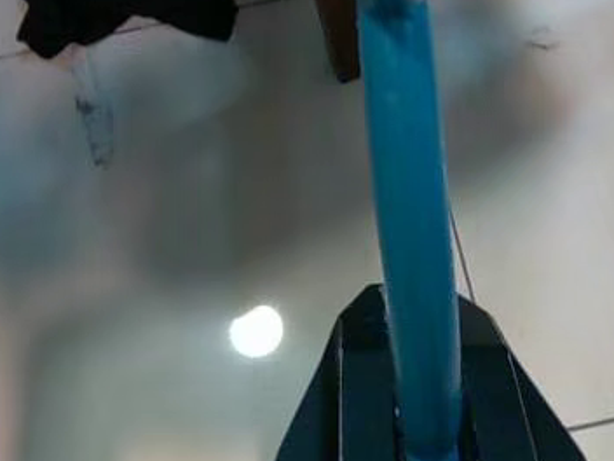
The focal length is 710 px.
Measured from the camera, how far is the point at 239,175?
2.813ft

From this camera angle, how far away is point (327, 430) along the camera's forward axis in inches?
2.98

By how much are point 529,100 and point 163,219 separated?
1.506 ft

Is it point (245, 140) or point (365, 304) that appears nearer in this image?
point (365, 304)

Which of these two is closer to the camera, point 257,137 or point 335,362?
point 335,362

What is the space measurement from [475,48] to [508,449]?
2.775 feet

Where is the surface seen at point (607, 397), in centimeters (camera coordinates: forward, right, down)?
(69.4, 30.3, 16.7)

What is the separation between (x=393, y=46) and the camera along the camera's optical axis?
0.061 metres

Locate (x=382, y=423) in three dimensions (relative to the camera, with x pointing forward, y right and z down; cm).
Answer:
(7.5, 0.8, 2.0)

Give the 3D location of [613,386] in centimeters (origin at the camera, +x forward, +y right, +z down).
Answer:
(69.6, 31.0, 15.8)

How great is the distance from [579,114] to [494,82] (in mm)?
108

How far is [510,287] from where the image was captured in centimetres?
75.2

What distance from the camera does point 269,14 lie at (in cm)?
91.6

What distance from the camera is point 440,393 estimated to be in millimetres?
71

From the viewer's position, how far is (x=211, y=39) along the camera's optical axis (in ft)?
3.005

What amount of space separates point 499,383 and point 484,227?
72.6 cm

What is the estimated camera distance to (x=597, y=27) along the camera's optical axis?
84.2 cm

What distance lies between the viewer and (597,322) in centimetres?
72.3

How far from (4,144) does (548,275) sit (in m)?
0.676

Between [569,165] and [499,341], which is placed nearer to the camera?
[499,341]
